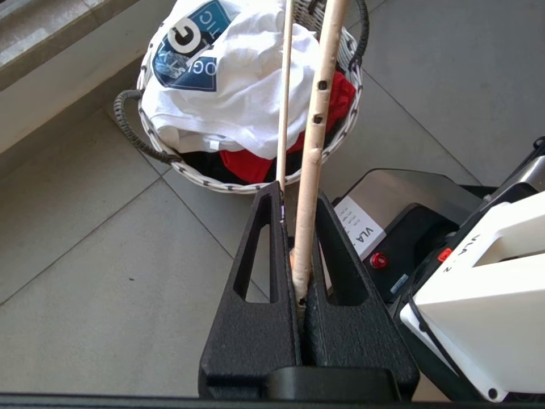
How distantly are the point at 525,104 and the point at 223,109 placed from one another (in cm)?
95.6

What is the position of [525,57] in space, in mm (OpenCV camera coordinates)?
(740, -431, 1116)

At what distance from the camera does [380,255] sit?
25.91 inches

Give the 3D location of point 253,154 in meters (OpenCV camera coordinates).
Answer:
(-0.033, -0.084, 0.623)

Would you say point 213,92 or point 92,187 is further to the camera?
point 92,187

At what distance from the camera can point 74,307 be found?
2.711ft

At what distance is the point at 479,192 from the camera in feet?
2.47

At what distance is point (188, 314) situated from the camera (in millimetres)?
852

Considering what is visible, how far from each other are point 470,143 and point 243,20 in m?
0.78

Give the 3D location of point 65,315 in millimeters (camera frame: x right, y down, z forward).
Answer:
(-475, 254, 820)

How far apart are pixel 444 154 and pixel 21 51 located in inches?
39.25

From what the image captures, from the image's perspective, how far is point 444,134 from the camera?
102.8 cm

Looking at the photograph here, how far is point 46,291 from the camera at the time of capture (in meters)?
0.83

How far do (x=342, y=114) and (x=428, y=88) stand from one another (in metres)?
0.57

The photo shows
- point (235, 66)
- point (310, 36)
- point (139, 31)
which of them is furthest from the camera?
point (139, 31)

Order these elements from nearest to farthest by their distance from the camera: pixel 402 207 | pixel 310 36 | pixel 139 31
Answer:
pixel 310 36
pixel 402 207
pixel 139 31

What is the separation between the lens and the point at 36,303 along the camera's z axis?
0.82 meters

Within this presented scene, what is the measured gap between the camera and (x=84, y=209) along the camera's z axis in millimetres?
877

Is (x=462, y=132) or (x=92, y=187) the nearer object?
(x=92, y=187)

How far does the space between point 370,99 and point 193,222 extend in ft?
1.90

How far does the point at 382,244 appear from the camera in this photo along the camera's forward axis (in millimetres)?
670

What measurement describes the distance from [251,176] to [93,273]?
485mm
